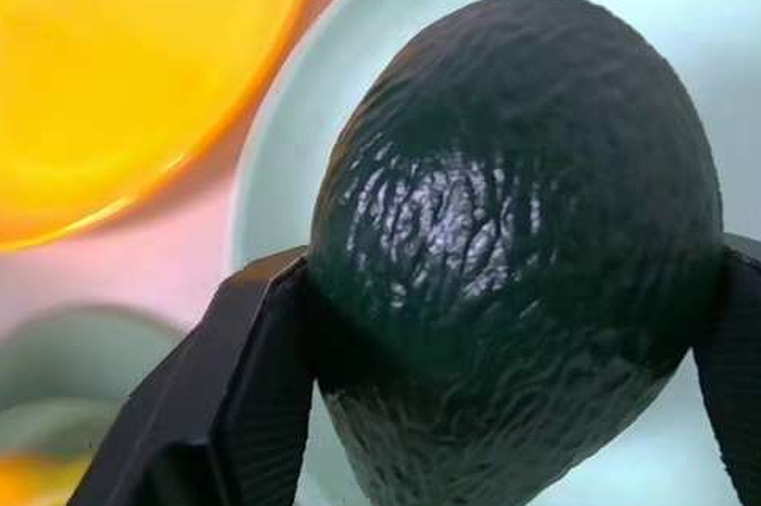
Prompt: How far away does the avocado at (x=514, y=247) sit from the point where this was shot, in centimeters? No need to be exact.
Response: approximately 7 cm

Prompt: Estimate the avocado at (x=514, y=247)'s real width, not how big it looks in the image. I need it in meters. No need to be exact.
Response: approximately 0.07 m

